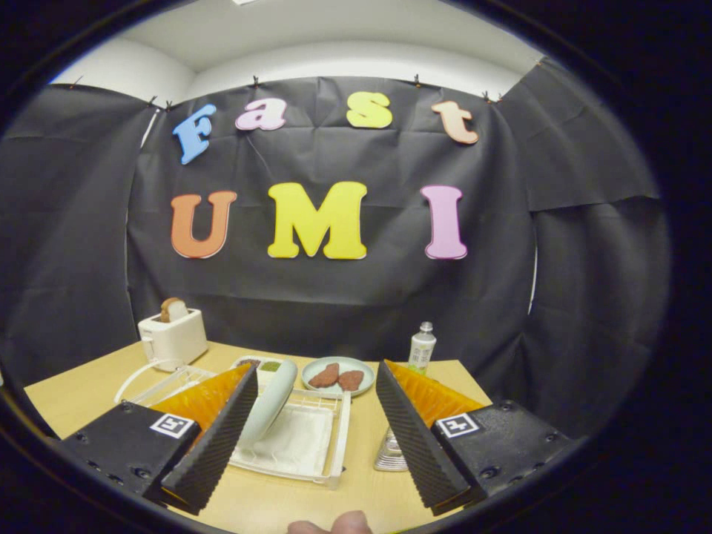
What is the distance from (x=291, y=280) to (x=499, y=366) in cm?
98.6

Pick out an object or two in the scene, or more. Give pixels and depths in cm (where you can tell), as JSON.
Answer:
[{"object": "small dish", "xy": [262, 366], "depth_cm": 60.7}, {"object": "small bottle", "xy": [422, 347], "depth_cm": 53.4}, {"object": "wooden table", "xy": [83, 400]}, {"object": "pale plate", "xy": [272, 400]}, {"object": "white dish rack", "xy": [339, 437]}, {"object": "white wire basket", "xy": [157, 382]}]

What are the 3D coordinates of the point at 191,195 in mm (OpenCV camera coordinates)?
(-676, -359, 790)

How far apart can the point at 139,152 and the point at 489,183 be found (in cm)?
170.7

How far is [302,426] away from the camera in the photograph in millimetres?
357

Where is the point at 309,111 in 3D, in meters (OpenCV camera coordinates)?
(-0.164, -0.772, 0.803)

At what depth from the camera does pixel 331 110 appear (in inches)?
31.74

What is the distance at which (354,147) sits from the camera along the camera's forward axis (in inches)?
32.30

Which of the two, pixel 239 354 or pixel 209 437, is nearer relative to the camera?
pixel 209 437

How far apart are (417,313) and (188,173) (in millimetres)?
1161

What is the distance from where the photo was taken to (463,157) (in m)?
0.806

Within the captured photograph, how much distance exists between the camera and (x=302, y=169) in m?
0.815

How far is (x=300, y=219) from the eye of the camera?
2.715ft

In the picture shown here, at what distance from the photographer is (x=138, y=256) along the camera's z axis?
2.517 ft

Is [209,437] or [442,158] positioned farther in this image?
[442,158]

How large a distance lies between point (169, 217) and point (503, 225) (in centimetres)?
140.0

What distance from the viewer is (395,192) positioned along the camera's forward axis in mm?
834

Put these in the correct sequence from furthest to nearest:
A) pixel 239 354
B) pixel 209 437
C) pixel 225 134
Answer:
pixel 225 134 → pixel 239 354 → pixel 209 437
